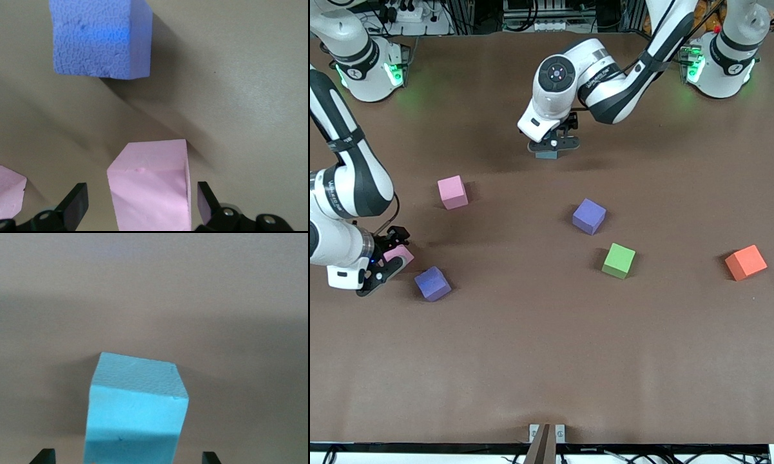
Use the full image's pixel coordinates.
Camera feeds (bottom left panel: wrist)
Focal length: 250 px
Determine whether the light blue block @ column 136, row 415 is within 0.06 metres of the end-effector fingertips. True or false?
True.
